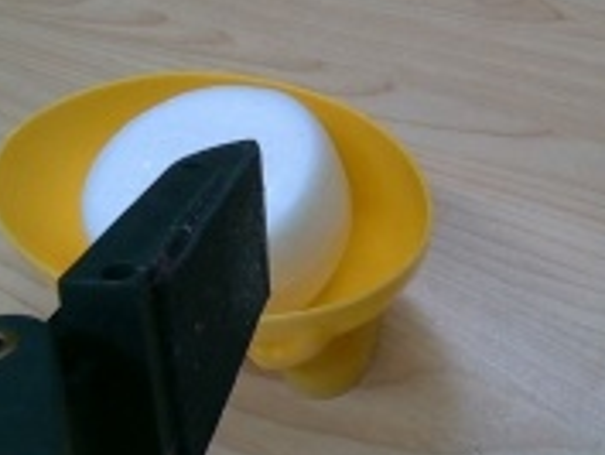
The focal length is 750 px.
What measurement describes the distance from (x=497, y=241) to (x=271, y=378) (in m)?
0.08

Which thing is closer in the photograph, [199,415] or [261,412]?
[199,415]

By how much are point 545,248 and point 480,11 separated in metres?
0.12

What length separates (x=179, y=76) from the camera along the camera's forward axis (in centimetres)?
22.8

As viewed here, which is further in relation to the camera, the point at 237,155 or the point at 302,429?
the point at 302,429

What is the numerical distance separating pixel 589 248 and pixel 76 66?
0.751ft

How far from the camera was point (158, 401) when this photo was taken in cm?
7.5

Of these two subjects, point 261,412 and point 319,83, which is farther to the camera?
point 319,83

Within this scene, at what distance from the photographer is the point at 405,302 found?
227mm

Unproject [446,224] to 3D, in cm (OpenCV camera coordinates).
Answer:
(4.7, -0.1, 24.0)

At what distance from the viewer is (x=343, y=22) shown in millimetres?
314

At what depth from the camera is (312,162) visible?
0.18 meters

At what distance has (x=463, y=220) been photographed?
0.24 metres

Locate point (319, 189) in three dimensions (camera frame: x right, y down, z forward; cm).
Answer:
(0.5, -0.9, 18.2)

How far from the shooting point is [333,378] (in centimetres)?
21.0

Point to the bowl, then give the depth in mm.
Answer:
(381,217), 196 mm

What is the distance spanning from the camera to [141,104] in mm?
232

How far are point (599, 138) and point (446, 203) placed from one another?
6.0 cm
